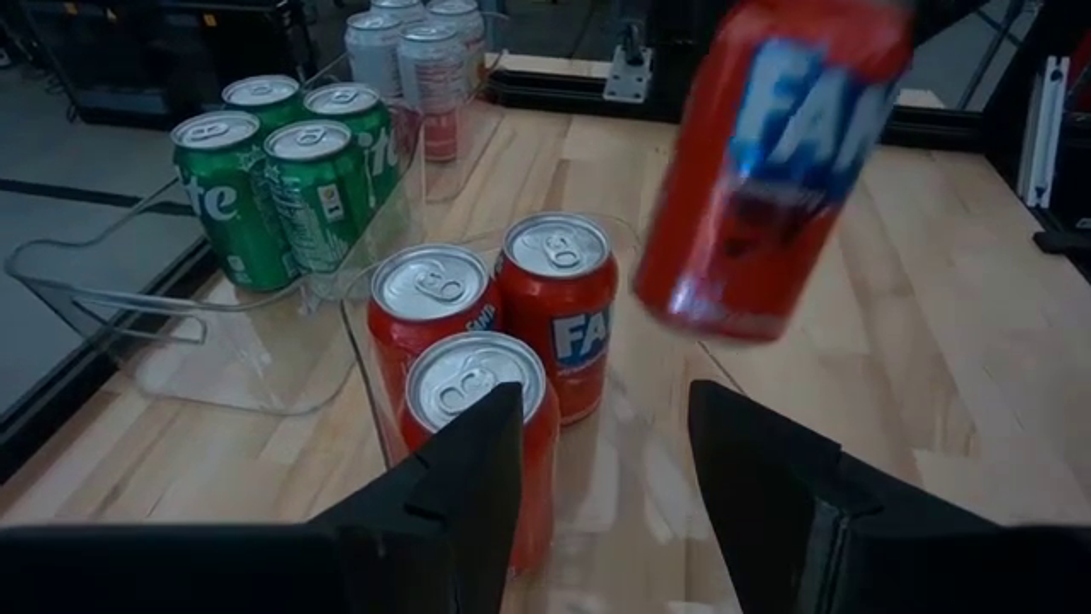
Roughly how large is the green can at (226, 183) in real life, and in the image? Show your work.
True span ≈ 13.0 cm
Endpoints: (208, 112), (255, 291)
Span in pixels = √((255 - 208)² + (291 - 112)²) = 185 px
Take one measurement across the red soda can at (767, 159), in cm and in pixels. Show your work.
True span ≈ 6.1 cm
Endpoints: (681, 128), (849, 189)
Span in pixels = √((849 - 681)² + (189 - 128)²) = 179 px
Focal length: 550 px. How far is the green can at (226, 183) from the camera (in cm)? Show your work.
Depth = focal length × true span / span in pixels = 550 × 13.0 / 185 = 38.6 cm
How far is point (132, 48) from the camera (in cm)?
240.1
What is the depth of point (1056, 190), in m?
0.57
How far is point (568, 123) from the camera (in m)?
0.67
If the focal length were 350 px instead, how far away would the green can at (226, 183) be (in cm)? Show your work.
Depth = focal length × true span / span in pixels = 350 × 13.0 / 185 = 24.6 cm
